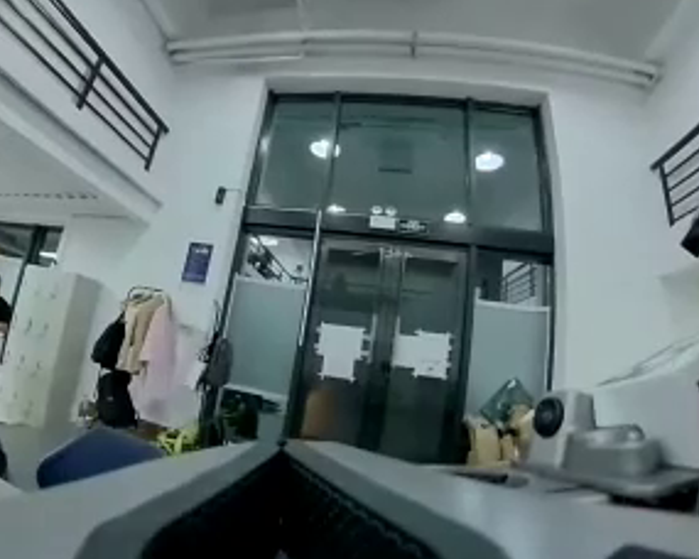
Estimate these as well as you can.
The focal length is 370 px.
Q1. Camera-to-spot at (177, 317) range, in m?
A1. Around 3.46 m.

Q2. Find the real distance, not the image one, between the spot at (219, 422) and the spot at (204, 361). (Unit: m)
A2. Around 0.66 m, point to point.

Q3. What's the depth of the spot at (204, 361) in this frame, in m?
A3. 3.10 m or so.

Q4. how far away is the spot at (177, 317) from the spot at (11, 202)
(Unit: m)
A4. Somewhere around 3.53 m.

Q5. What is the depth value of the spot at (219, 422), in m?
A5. Depth: 3.26 m.

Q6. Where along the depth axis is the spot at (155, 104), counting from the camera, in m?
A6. The spot at (155, 104) sits about 3.97 m away.

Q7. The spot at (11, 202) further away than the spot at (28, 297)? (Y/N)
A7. Y.

